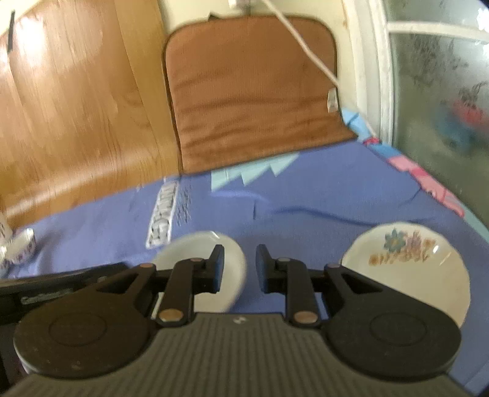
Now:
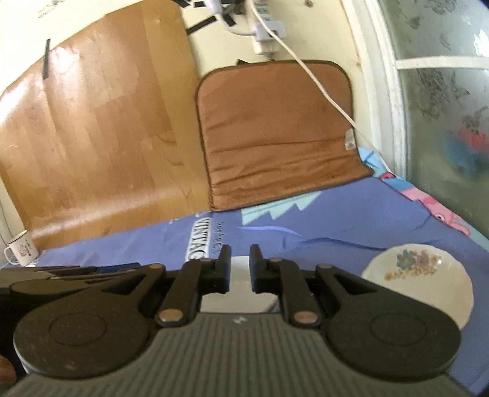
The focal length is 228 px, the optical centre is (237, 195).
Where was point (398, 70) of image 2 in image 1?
[389, 33]
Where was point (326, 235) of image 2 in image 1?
[303, 204]
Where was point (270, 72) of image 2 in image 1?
[246, 27]
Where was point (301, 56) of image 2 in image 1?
[281, 11]
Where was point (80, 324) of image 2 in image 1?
on the gripper
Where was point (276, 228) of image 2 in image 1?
[248, 194]
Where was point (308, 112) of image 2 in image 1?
[287, 69]
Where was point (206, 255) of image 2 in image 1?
[170, 226]
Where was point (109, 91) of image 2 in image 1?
[72, 55]
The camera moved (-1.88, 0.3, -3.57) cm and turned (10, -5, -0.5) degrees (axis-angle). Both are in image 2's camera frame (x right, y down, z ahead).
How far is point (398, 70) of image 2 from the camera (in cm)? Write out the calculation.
Match in image 1: (389, 33)
Lens distortion: too large to triangulate
Depth by eye ~ 38.2 cm
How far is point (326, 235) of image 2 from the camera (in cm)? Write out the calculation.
Match in image 1: (303, 204)
Lens distortion: too large to triangulate
Depth by eye ~ 28.5 cm
